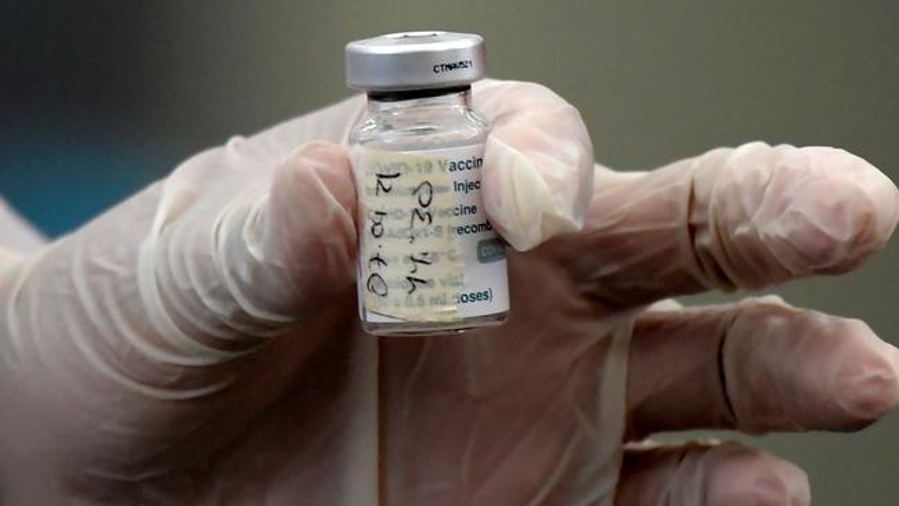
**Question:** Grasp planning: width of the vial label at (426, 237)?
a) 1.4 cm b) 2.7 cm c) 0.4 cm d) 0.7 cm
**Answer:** b

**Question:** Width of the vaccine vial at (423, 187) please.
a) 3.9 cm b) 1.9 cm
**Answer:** b

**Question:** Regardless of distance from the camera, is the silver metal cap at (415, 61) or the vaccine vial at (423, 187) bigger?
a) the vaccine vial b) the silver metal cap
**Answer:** a

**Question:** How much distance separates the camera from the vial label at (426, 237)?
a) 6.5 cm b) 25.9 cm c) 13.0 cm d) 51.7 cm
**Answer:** b

